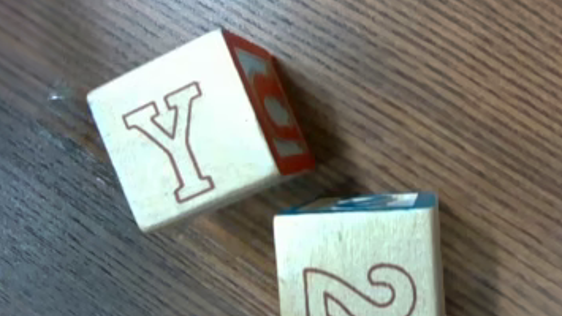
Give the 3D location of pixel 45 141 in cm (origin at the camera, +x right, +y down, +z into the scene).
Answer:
(-6.0, -0.4, 14.4)

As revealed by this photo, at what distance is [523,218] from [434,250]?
35 mm

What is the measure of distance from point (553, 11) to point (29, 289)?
0.148m

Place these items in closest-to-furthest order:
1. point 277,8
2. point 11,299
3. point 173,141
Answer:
point 173,141 → point 277,8 → point 11,299

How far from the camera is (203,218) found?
0.131m

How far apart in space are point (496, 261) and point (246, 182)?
60 millimetres

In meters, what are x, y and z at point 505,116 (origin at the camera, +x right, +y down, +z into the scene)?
(0.050, -0.009, 0.108)

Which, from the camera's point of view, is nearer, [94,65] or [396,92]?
[396,92]

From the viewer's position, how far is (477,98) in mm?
110

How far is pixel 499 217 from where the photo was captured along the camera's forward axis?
0.359 feet

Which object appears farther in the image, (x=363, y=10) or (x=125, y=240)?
(x=125, y=240)

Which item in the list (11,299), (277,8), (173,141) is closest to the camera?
(173,141)

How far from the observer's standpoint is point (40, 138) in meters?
0.144

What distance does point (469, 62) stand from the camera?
0.110 meters

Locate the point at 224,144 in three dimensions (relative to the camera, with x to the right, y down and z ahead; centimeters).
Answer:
(-1.0, -0.2, 9.6)

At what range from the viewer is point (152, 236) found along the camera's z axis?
13.6 centimetres

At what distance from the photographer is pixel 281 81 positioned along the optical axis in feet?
0.406

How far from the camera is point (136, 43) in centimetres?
13.4

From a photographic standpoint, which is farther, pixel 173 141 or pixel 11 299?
pixel 11 299

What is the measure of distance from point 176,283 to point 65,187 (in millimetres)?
39

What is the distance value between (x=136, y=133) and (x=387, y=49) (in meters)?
0.056

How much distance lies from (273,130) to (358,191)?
0.030 metres

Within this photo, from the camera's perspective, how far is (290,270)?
0.093m
